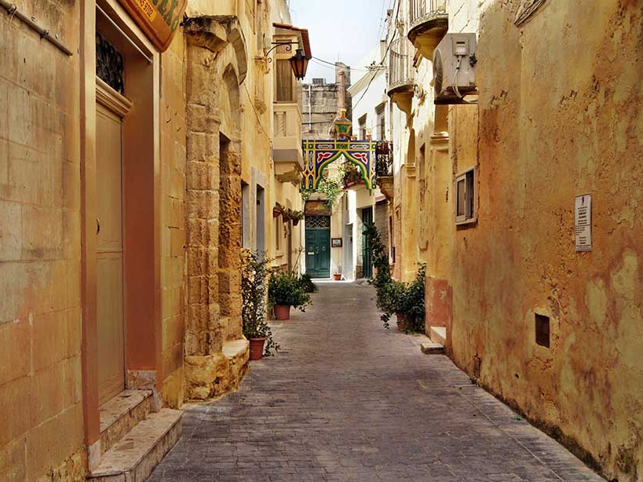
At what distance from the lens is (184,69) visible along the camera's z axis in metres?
6.07

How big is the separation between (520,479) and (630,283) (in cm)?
136

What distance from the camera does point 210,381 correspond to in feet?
20.5

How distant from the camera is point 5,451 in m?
2.77

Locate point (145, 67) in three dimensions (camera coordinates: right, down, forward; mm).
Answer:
(-1301, -1287, 5080)

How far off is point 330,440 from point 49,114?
309 centimetres

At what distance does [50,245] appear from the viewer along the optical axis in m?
3.25

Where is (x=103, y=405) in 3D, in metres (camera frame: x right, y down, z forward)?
(-1.45, 1.10, 4.57)

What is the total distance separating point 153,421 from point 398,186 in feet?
46.5

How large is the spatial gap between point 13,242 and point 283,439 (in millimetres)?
2871

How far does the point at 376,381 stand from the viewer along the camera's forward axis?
24.2 feet

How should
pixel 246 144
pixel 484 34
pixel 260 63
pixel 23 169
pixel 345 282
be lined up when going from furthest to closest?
pixel 345 282, pixel 260 63, pixel 246 144, pixel 484 34, pixel 23 169

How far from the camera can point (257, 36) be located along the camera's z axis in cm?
1176

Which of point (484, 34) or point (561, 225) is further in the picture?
point (484, 34)

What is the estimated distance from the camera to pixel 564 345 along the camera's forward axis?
4.80 meters

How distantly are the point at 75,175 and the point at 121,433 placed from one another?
1.79 metres

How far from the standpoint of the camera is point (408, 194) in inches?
607

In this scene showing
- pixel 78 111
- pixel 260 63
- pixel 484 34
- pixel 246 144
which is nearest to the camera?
pixel 78 111

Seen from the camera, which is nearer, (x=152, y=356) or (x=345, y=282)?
(x=152, y=356)

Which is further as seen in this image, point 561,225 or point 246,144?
point 246,144

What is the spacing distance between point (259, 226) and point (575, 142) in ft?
27.2

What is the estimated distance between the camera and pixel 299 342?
10451mm

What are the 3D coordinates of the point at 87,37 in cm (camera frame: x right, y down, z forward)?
(-127, -111, 372)
